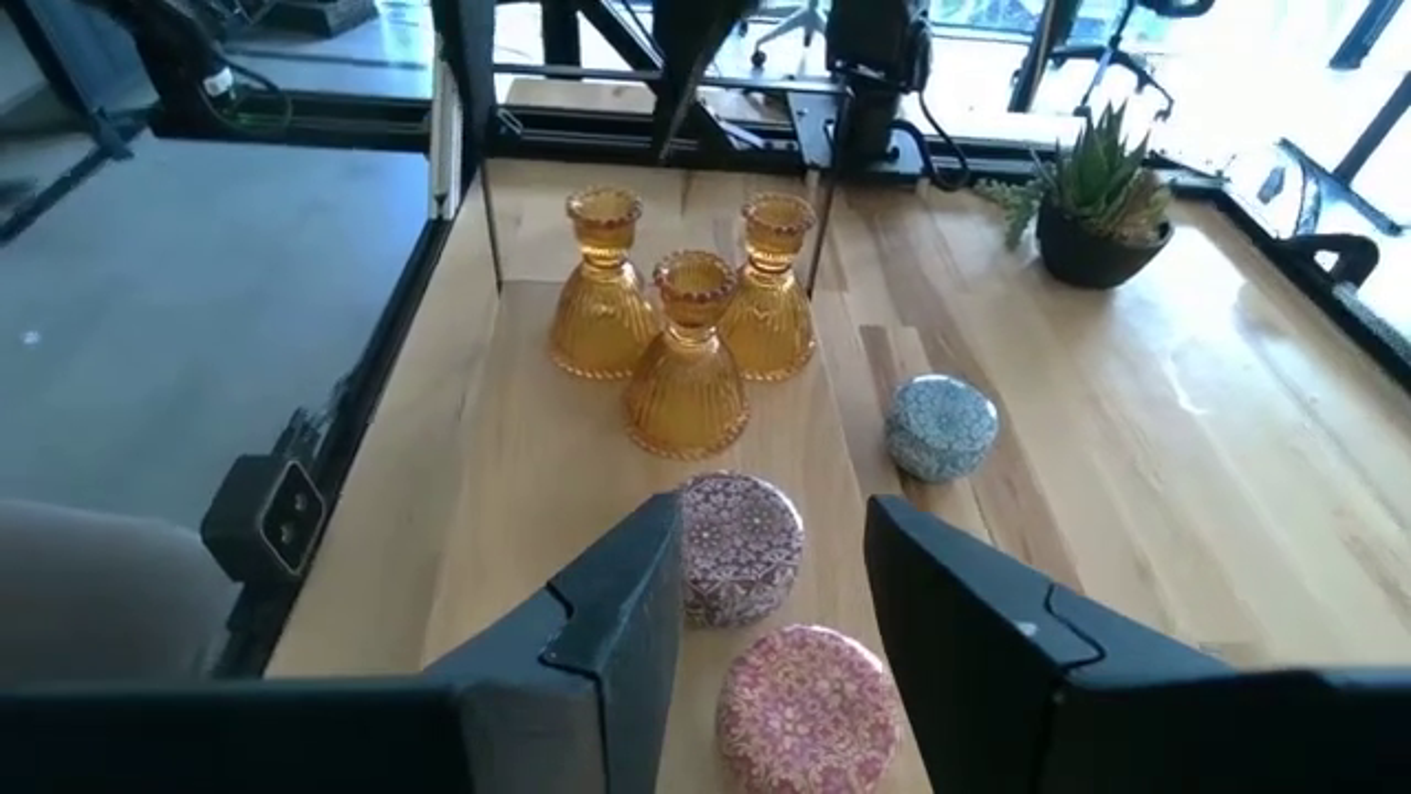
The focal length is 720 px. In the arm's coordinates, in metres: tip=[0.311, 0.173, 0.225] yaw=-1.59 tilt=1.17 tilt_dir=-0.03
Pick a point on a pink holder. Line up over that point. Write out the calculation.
Pink holder: pixel (805, 695)
Going straight down, the gripper lands: below the image
Error right in the image ≈ 0.023 m
Error up in the image ≈ 0.041 m
Image right, in the arm's axes = (cos(yaw), sin(yaw)) = (cos(-1.59), sin(-1.59)) = (-0.019, -1.000)
Image up, in the arm's axes = (-sin(yaw), cos(yaw)) = (1.000, -0.019)
Move = error right × image right + error up × image up = 0.023 × (-0.019, -1.000) + 0.041 × (1.000, -0.019) = (0.041, -0.024) m
Goal = tip + move = (0.311, 0.173) + (0.041, -0.024) = (0.352, 0.149) m
Distance to move = √(0.041² + (-0.024)²) = 0.048 m
Already lined up (within 0.02 m)? 0.048 ≥ 0.02, so no
